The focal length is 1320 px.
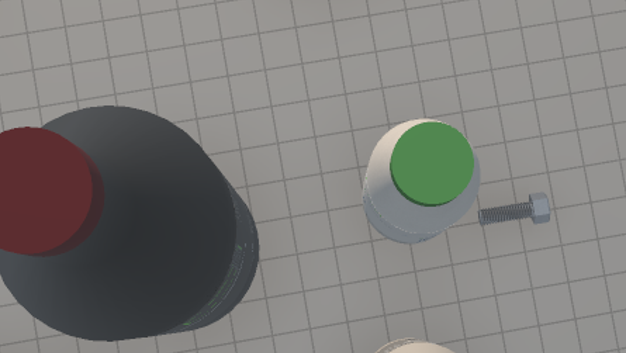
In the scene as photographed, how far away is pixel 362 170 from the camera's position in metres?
0.62

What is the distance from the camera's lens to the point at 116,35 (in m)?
0.63

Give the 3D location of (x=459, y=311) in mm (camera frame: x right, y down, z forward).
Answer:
(68, 63, 611)

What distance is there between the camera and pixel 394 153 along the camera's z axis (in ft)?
1.56

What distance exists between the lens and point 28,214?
31.6 cm

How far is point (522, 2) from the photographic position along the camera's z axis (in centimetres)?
62.6

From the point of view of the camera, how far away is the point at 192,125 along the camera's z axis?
622 millimetres

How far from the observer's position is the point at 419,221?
0.51 metres

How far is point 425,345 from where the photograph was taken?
1.700ft

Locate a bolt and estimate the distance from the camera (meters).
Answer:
[519,211], 0.606 meters
